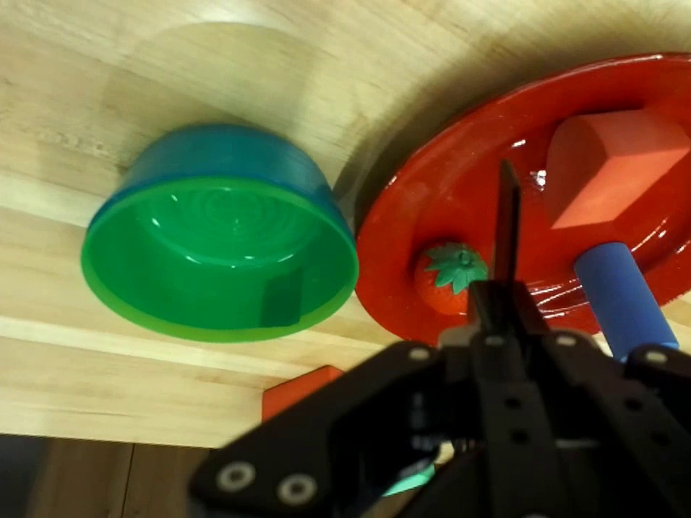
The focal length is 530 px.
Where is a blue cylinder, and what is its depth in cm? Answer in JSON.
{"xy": [625, 308], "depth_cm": 32.3}
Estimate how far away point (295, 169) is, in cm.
23.2
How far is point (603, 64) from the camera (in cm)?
22.0
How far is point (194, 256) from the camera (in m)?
0.291
